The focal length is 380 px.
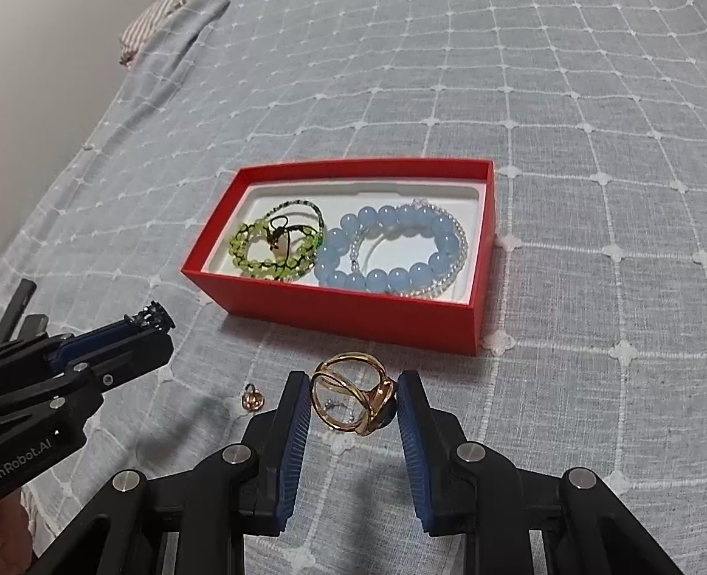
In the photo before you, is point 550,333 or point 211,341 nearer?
point 550,333

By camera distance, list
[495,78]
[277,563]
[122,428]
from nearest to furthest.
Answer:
[277,563], [122,428], [495,78]

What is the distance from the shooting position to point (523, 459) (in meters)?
0.148

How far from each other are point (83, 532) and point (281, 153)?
36.3cm

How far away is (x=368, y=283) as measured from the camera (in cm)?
18.8

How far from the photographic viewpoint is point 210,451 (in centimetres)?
20.0

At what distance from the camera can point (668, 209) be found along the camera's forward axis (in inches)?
7.35

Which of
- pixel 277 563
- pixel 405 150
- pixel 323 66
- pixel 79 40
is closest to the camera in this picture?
pixel 277 563

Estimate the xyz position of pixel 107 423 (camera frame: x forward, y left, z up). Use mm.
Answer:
(233, 192, -106)

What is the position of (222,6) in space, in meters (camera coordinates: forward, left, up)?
(0.695, 0.326, 0.694)

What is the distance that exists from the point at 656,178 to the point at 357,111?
294 millimetres

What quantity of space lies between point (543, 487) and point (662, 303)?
166mm

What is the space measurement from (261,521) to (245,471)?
0.48 inches

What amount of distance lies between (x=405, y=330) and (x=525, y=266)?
0.085m

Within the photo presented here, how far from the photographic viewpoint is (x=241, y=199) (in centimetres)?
25.9

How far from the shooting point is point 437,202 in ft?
0.661

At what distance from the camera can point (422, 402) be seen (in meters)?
0.101

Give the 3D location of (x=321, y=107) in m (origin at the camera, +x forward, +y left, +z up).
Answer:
(0.392, 0.036, 0.205)

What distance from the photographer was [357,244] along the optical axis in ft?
0.677

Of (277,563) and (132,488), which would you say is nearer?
(132,488)

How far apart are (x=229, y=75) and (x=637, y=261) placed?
2.335 ft

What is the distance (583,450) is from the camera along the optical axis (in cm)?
13.9
